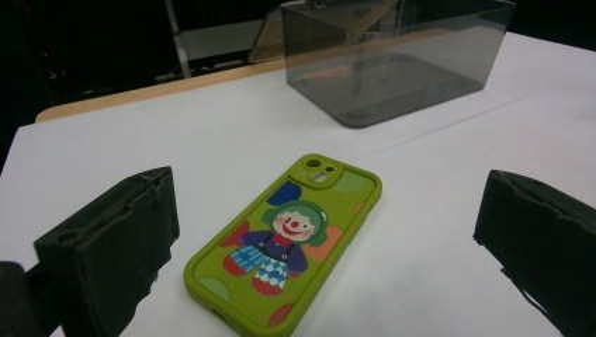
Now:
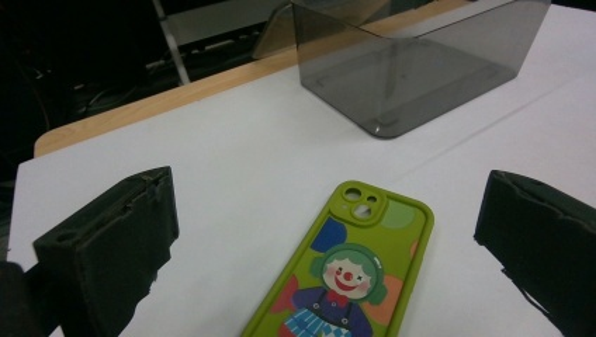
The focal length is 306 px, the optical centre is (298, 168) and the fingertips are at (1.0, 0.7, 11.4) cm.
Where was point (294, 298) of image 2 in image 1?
[243, 237]
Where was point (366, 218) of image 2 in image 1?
[321, 182]
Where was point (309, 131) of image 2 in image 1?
[287, 118]
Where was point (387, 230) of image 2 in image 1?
[337, 193]
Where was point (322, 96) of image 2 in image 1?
[304, 92]
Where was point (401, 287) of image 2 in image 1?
[340, 235]
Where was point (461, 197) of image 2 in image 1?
[413, 176]
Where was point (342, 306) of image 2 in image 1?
[285, 245]
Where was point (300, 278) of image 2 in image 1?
[251, 223]
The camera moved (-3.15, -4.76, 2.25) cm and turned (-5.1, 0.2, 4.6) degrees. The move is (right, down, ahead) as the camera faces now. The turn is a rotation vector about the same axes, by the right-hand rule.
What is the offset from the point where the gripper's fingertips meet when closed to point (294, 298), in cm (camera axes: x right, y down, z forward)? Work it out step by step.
Same point in image 1: (243, 237)
Lens distortion: small
Without the rotation = (243, 237) rotated by (5.1, -0.2, -4.6) degrees = (247, 213)
Parallax in y = 213 − 298 = -85 px
Pixels from centre = 213 − 168 = 45 px
Depth = (focal length × move down − pixels from centre × move ahead) / parallax = (306 × (-4.76) − 45 × 2.25) / (-85) = (-1456.56 − 101.25) / (-85) = -1557.81 / (-85) = 18.3 cm
Right of the camera = (x − centre x) × depth / focal length = (294 − 298) × 18.3 / 306 = -0.2 cm
Down from the camera = (y − centre y) × depth / focal length = (298 − 168) × 18.3 / 306 = 7.8 cm
From the fingertips = (right, down, depth) − fingertips = (-0.2, 7.8, 18.3) − (1.0, 0.7, 11.4) = (-1.2, 7.1, 6.9) cm
If I closed now, would that point be between the fingertips? no
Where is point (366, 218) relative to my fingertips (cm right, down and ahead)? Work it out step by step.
Same point in image 1: (321, 182)
Lens distortion: small
Without the rotation = (321, 182) rotated by (5.1, -0.2, -4.6) degrees = (320, 153)
Parallax in y = 153 − 218 = -65 px
Pixels from centre = 153 − 168 = -15 px
Depth = (focal length × move down − pixels from centre × move ahead) / parallax = (306 × (-4.76) − (-15) × 2.25) / (-65) = (-1456.56 − (-33.75)) / (-65) = -1422.81 / (-65) = 21.9 cm
Right of the camera = (x − centre x) × depth / focal length = (366 − 298) × 21.9 / 306 = 4.9 cm
Down from the camera = (y − centre y) × depth / focal length = (218 − 168) × 21.9 / 306 = 3.6 cm
From the fingertips = (right, down, depth) − fingertips = (4.9, 3.6, 21.9) − (1.0, 0.7, 11.4) = (3.9, 2.9, 10.5) cm
If I closed now, would that point be between the fingertips? no
